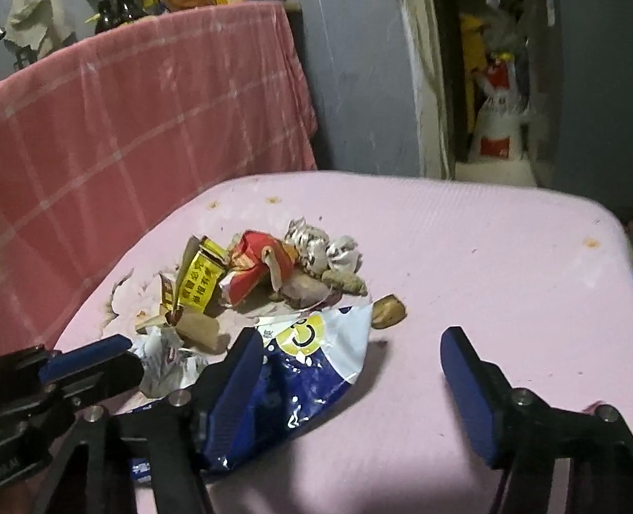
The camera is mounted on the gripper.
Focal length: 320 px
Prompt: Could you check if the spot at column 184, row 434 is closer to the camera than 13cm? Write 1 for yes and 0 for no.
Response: 1

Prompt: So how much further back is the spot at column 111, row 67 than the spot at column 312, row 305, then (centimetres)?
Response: About 6.0cm.

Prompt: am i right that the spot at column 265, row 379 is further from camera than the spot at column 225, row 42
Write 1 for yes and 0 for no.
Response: 0

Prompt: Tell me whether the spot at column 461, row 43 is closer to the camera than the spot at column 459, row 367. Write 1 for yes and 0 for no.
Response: 0

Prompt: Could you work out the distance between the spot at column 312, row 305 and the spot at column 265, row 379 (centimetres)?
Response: About 6.9cm.

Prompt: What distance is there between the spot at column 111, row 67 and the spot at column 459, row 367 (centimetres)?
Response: Around 40.1cm, point to point.

